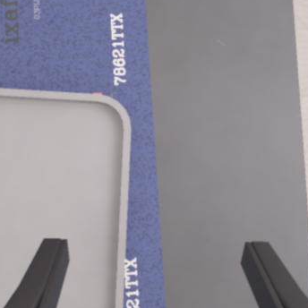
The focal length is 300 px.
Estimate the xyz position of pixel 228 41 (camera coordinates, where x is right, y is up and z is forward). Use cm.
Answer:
(6.7, 10.3, 28.1)

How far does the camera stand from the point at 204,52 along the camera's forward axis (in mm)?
277

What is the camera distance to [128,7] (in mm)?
272

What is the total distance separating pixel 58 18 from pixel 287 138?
23.3 centimetres

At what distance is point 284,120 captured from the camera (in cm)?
27.9

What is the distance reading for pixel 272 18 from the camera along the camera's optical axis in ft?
0.948

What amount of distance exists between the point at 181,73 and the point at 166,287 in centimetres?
18.7

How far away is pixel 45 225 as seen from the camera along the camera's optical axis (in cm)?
23.8

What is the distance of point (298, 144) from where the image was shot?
278 millimetres

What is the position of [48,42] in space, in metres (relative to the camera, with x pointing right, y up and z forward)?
(-0.093, 0.099, 0.259)

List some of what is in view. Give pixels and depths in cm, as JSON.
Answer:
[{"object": "tray", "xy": [22, 199], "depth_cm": 23.8}]

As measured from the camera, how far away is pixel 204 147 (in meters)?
0.266

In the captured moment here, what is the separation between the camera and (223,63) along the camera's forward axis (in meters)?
0.278
